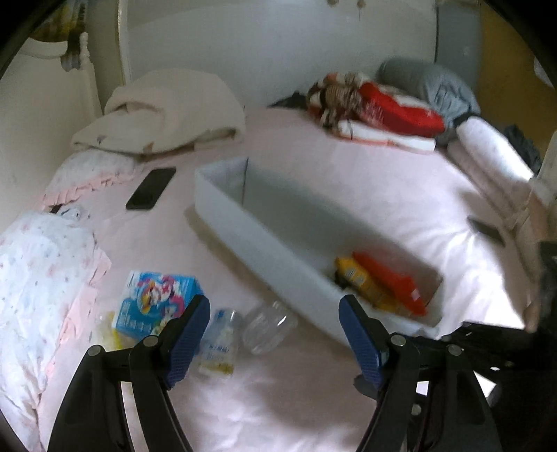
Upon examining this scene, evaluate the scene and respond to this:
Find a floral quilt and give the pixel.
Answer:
[38,271]

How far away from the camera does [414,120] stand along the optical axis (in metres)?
0.55

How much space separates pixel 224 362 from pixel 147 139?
2.004 ft

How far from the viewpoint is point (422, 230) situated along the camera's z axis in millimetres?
361

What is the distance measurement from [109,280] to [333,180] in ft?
1.63

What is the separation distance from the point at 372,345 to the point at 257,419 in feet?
0.62

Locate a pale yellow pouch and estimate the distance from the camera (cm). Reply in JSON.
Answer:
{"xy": [109, 333], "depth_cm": 18.6}

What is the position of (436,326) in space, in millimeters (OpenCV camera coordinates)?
(155, 83, 150)

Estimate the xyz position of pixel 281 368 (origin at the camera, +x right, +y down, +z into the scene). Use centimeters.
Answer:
(0.8, 14.4, 21.1)

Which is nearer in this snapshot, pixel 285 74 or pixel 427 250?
pixel 427 250

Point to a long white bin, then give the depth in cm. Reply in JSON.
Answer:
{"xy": [264, 250], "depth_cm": 22.1}

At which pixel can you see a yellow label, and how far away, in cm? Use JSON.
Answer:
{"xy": [219, 344], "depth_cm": 20.7}

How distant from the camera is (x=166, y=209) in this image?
39.1 centimetres

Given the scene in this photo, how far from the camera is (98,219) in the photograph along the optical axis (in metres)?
0.38

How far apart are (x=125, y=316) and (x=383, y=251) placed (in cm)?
32.1

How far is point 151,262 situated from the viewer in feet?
1.00

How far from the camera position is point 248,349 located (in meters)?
0.23

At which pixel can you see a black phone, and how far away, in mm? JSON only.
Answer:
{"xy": [151, 187], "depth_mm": 440}

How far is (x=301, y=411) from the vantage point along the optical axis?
17.5 centimetres

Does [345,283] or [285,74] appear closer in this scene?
[345,283]

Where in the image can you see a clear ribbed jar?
(269, 323)

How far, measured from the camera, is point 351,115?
599 millimetres

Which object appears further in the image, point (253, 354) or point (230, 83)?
point (230, 83)
